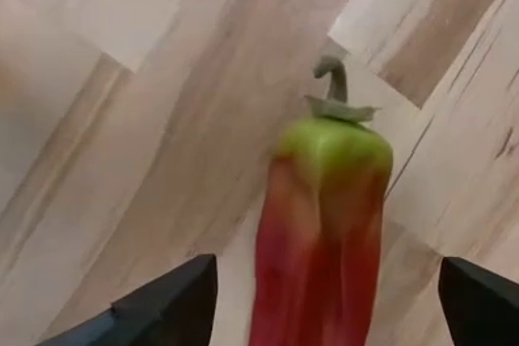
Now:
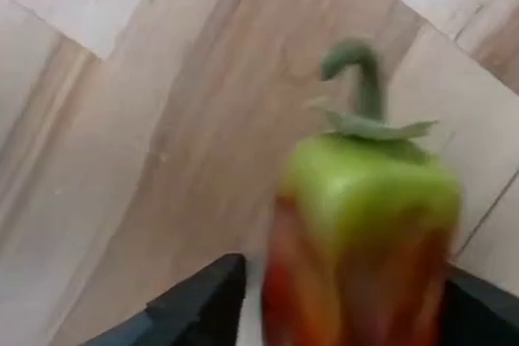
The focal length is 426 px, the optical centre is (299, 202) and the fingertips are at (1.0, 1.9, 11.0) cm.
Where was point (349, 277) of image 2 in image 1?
[326, 198]
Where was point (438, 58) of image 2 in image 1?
[357, 77]
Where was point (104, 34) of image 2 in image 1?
[135, 54]
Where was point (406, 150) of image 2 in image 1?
[359, 126]
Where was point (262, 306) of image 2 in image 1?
[257, 241]
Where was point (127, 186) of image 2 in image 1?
[146, 161]
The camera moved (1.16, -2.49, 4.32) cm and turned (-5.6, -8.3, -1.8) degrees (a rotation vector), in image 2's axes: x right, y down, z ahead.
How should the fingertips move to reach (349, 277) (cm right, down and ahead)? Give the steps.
Match in image 1: (326, 198)
Lens distortion: small
With the camera's turn undone = (326, 198) rotated by (5.6, 8.3, 1.8) degrees = (390, 157)
Parallax in y = 157 - 277 = -120 px
Pixels from centre = 157 - 202 = -45 px
Depth = (focal length · move down - pixels from centre · move ahead) / parallax = (426 · (-2.49) - (-45) · 4.32) / (-120) = (-1060.74 - (-194.4)) / (-120) = -866.34 / (-120) = 7.2 cm
Right of the camera = (x - centre x) · depth / focal length = (349 - 299) · 7.2 / 426 = 0.8 cm
Down from the camera = (y - centre y) · depth / focal length = (277 - 202) · 7.2 / 426 = 1.3 cm
From the fingertips = (right, down, depth) - fingertips = (0.8, 1.3, 7.2) - (1.0, 1.9, 11.0) = (-0.2, -0.6, -3.8) cm
Between the fingers? no
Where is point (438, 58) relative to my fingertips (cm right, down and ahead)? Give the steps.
Match in image 1: (357, 77)
Lens distortion: small
With the camera's turn undone = (357, 77) rotated by (5.6, 8.3, 1.8) degrees = (430, 28)
Parallax in y = 28 - 58 = -30 px
Pixels from centre = 28 - 202 = -174 px
Depth = (focal length · move down - pixels from centre · move ahead) / parallax = (426 · (-2.49) - (-174) · 4.32) / (-30) = (-1060.74 - (-751.68)) / (-30) = -309.06 / (-30) = 10.3 cm
Right of the camera = (x - centre x) · depth / focal length = (438 - 299) · 10.3 / 426 = 3.4 cm
Down from the camera = (y - centre y) · depth / focal length = (58 - 202) · 10.3 / 426 = -3.5 cm
From the fingertips = (right, down, depth) - fingertips = (3.4, -3.5, 10.3) - (1.0, 1.9, 11.0) = (2.4, -5.4, -0.7) cm
Between the fingers? no
